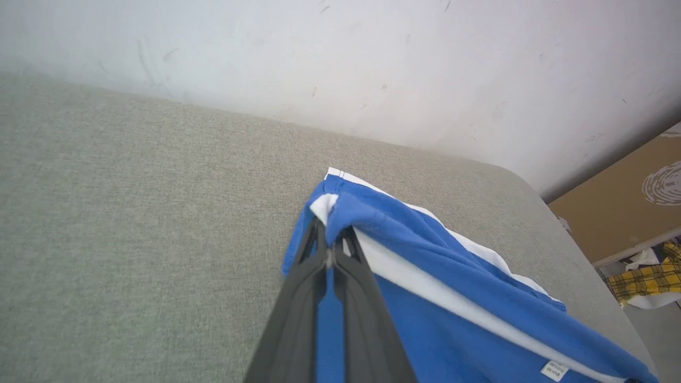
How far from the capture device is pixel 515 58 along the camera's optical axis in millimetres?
476

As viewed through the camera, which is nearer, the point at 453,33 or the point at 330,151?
the point at 330,151

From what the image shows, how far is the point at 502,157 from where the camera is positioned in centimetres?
73.3

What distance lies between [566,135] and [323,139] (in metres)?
0.719

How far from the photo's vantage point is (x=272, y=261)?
0.723 ft

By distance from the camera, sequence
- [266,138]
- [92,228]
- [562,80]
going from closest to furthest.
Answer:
[92,228] < [266,138] < [562,80]

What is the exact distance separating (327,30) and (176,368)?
426mm

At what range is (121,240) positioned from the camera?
18.8cm

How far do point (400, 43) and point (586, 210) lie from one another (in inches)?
36.38

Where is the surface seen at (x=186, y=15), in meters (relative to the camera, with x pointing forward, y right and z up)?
(0.345, -0.204, 0.232)

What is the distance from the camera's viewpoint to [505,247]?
37.6cm

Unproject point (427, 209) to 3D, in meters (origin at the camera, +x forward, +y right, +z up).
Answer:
(0.355, 0.122, -0.032)

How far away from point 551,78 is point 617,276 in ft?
3.548

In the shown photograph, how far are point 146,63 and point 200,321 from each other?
0.401 meters

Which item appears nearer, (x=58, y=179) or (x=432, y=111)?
(x=58, y=179)

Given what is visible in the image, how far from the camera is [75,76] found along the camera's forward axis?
0.381 metres

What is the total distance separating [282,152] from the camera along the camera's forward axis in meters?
0.324

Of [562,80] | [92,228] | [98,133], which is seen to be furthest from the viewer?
[562,80]

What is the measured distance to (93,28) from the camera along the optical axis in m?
0.336

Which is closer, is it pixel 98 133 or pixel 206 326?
pixel 206 326

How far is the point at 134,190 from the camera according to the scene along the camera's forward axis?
216 millimetres

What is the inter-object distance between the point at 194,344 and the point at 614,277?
156.7cm

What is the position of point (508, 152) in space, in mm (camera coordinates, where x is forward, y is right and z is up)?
(717, 477, 94)
